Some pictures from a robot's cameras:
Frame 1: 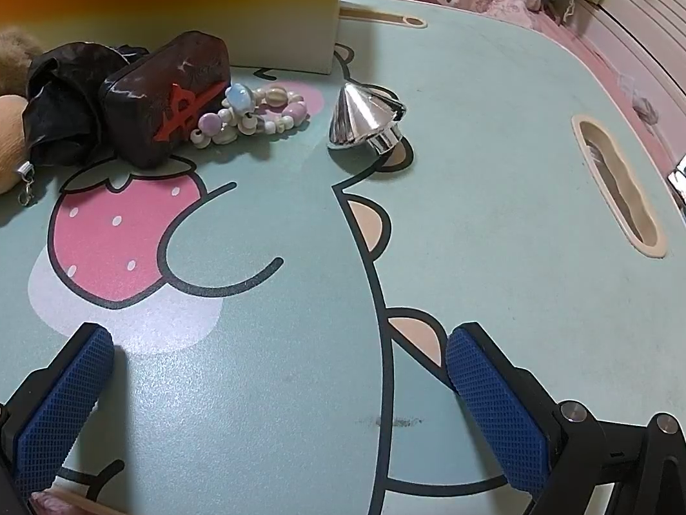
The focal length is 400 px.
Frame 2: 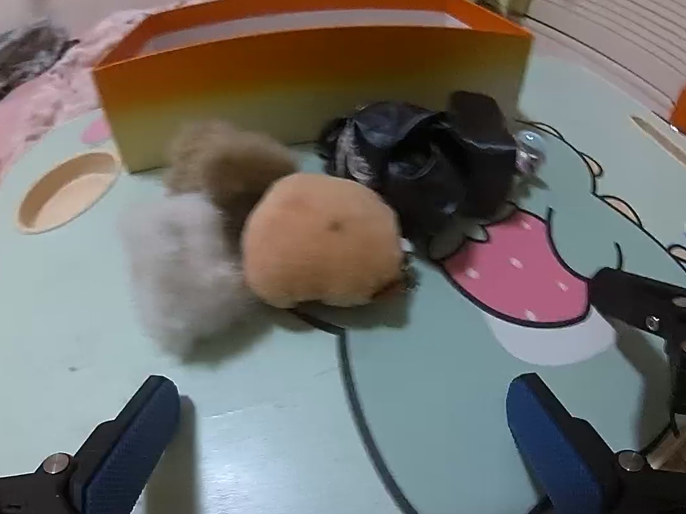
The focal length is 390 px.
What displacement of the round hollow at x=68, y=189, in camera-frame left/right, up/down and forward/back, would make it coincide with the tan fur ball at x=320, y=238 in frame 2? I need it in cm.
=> 16.9 cm right, 4.4 cm down and 8.1 cm back
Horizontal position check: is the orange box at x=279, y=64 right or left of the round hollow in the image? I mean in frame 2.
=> Right
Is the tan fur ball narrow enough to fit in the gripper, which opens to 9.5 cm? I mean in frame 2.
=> Yes
